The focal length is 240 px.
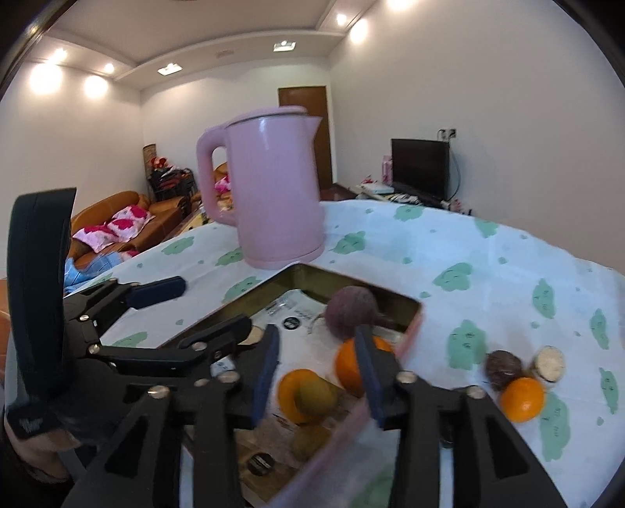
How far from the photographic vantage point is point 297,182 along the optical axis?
312mm

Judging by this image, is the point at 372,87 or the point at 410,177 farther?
the point at 372,87

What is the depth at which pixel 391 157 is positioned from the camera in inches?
79.39

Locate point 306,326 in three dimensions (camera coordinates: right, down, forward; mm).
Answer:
(-9, 58, 240)

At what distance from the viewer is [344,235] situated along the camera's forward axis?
0.41 meters

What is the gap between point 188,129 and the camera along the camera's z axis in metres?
3.25

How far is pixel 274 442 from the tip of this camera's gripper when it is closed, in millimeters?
89

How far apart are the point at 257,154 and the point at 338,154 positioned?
3.97 meters

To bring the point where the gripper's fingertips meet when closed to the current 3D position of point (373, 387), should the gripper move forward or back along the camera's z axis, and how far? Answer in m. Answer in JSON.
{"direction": "back", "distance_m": 0.056}

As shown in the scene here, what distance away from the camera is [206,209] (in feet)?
1.18

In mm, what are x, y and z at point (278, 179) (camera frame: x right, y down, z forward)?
(-50, -119, 300)

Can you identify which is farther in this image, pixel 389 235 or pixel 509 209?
pixel 509 209

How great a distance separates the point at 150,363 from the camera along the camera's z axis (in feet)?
0.28

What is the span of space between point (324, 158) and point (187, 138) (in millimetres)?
2530

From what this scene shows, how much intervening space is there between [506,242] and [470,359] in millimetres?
206

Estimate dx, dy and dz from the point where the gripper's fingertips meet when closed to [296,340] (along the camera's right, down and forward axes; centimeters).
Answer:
(-2.0, 3.2, 9.3)

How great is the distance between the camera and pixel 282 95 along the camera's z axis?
337.0 centimetres

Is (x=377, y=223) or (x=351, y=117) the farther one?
(x=351, y=117)

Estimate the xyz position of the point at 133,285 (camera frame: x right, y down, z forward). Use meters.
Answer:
(-0.142, 0.012, 0.147)

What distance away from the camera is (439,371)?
0.17 m

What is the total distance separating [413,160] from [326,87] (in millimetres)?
3015

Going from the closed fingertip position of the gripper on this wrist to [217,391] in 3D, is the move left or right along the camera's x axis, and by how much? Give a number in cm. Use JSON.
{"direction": "left", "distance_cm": 3.3}

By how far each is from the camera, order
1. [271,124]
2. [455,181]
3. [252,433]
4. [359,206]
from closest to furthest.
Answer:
[252,433]
[271,124]
[359,206]
[455,181]

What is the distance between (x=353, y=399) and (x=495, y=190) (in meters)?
1.57

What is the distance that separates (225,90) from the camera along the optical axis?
3.10 metres

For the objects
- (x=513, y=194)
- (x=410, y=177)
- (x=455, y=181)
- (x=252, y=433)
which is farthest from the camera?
(x=410, y=177)

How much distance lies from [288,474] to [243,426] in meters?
0.10
